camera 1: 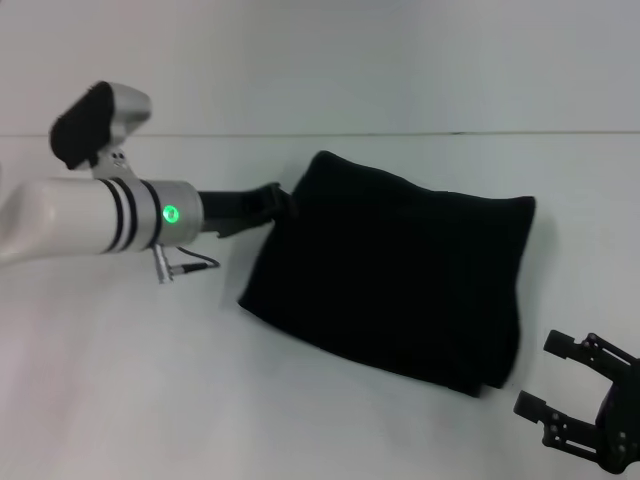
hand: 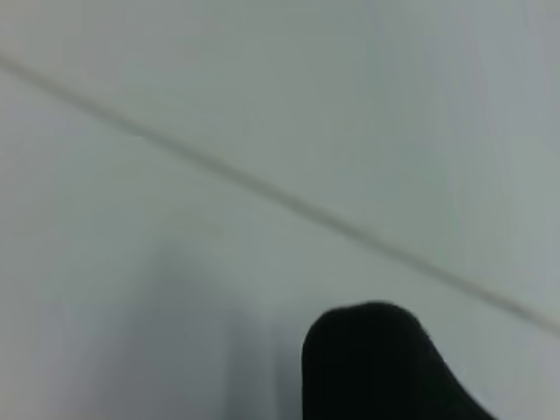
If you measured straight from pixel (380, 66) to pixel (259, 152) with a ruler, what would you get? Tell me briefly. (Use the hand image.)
Best guess: 13.9 cm.
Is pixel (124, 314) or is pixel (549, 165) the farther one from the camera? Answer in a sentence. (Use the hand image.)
I'd go with pixel (549, 165).
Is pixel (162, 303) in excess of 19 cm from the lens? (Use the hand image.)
Yes.
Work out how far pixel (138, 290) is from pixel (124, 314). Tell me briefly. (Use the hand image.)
Just about 1.0 cm.
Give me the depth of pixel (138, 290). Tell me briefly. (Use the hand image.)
Close to 26.2 cm.
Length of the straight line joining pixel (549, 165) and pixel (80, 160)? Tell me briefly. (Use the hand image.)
About 35.8 cm, straight-line.
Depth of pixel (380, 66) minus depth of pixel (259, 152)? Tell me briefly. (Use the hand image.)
Roughly 11.8 cm farther from the camera.
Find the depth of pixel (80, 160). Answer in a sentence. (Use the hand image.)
It's 27.3 cm away.
